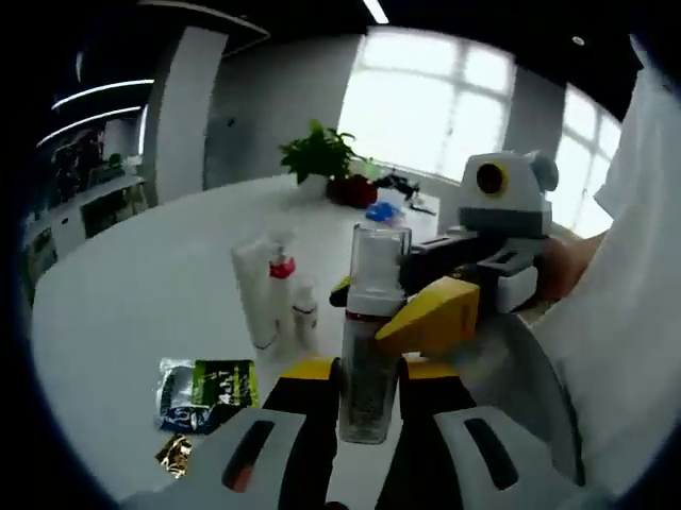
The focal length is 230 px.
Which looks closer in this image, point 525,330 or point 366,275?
point 366,275

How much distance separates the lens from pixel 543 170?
0.401 ft

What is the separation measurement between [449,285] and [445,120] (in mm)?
2326

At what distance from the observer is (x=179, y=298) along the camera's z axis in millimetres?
329

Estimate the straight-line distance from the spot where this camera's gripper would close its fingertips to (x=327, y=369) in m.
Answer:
0.033

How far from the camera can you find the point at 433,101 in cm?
172.6

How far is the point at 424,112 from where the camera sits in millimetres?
1810

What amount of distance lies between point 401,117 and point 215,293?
88.78 inches

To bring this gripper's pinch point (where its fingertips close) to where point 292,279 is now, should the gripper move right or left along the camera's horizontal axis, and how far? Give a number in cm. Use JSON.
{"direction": "left", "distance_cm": 8.6}

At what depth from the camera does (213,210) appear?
0.727 metres

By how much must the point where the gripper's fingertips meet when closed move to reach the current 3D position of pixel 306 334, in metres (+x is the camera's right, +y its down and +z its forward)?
(-0.075, 0.050, 0.172)

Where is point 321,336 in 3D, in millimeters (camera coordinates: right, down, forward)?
(-66, 120, 347)

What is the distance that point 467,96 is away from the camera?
158.6 cm

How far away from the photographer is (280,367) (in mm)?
279

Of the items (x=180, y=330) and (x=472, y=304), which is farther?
(x=180, y=330)

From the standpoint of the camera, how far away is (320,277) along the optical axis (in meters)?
0.490

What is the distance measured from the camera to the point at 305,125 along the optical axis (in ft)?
7.091

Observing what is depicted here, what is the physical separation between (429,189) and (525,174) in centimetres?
220.3

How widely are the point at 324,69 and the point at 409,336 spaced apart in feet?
9.268

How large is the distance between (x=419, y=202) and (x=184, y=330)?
1.346 m

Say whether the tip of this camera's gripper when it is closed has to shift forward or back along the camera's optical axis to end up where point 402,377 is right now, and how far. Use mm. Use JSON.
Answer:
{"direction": "back", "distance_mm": 30}

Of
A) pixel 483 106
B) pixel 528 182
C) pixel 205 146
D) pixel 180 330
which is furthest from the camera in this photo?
pixel 205 146

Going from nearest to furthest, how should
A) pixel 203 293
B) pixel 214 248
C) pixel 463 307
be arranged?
1. pixel 463 307
2. pixel 203 293
3. pixel 214 248

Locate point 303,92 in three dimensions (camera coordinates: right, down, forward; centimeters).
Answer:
(-67.3, -193.4, 198.1)

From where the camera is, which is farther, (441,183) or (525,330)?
(441,183)

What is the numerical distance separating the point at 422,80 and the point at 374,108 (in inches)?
24.09

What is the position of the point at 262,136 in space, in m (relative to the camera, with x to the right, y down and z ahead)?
(-1.258, -1.574, 2.308)
